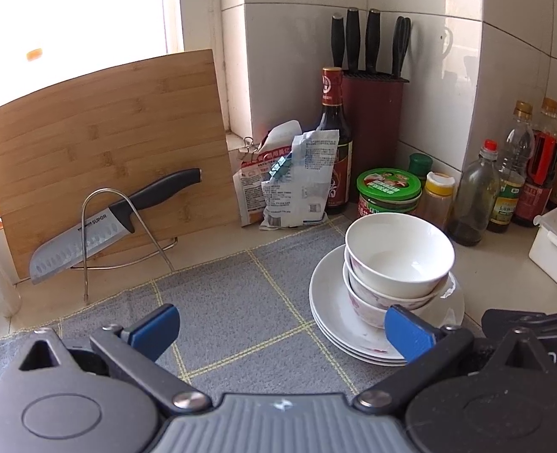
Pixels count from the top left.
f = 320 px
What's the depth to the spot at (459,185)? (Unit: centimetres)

43.5 cm or so.

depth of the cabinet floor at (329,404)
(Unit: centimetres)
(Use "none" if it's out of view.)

none

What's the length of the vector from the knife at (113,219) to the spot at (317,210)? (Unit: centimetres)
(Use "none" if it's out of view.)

Looks like 30.2 cm.

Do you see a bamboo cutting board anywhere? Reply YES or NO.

YES.

